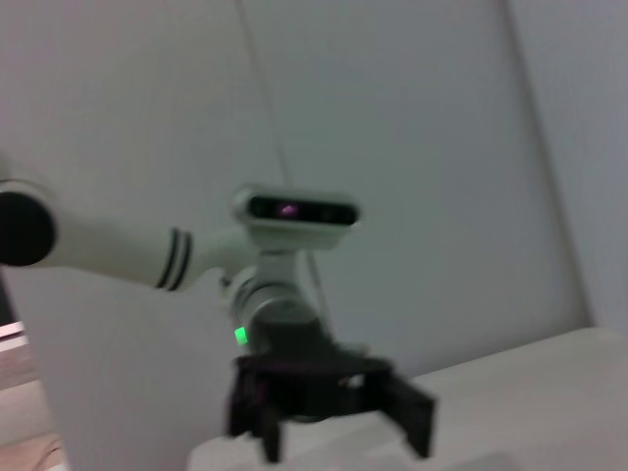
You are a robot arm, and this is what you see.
(1) What depth does the camera see the point at <435, 143> at?
Solution: Its depth is about 857 mm.
(2) What depth does the camera see the point at <541, 234> at?
Solution: Its depth is about 892 mm.
(3) What depth does the camera see the point at <4, 436> at?
Solution: Its depth is about 2739 mm.
(4) What depth does the camera see the point at <489, 98> at?
Solution: Its depth is about 875 mm.
